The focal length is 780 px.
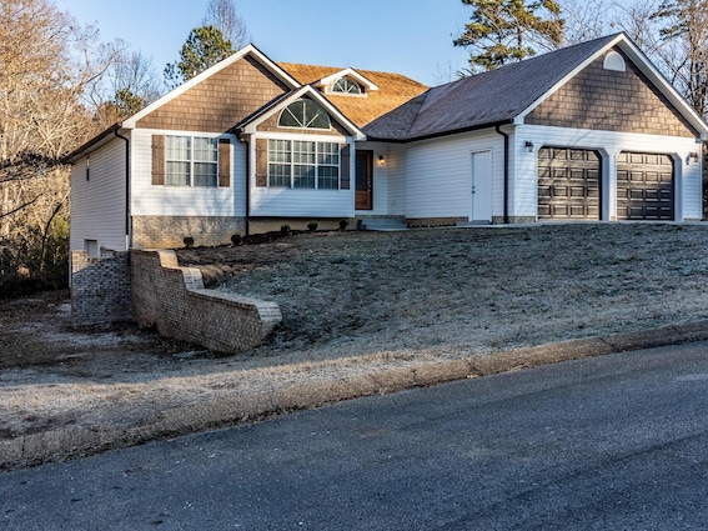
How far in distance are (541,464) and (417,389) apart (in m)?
2.71

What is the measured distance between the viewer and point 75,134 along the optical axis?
39027mm

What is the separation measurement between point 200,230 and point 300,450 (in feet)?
59.7

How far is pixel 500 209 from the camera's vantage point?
22554 mm

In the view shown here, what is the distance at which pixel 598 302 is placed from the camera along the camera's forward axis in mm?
11137

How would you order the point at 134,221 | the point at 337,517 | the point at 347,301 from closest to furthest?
1. the point at 337,517
2. the point at 347,301
3. the point at 134,221

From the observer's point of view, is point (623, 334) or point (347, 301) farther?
point (347, 301)

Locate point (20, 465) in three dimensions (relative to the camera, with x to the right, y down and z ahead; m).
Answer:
(-2.44, 1.46, 5.76)

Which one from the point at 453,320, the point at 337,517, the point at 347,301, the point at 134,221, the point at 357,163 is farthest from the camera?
the point at 357,163

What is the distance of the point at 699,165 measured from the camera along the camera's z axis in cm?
2531

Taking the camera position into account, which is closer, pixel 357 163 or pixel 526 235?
pixel 526 235

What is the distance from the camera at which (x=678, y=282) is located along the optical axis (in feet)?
39.0

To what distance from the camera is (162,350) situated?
15.4m

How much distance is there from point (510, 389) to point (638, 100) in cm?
1974

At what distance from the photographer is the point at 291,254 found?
61.0 ft

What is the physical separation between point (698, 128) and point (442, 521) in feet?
80.0

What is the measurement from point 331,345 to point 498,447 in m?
5.27

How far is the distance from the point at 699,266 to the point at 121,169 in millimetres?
16966

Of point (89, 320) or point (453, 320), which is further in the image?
point (89, 320)

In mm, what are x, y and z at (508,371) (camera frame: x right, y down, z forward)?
(1607, 1101, 8061)

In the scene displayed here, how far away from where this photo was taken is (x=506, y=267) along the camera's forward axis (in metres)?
14.5

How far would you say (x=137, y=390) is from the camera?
815 cm

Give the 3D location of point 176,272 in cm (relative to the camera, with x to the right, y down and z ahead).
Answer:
(-367, 16, 1624)
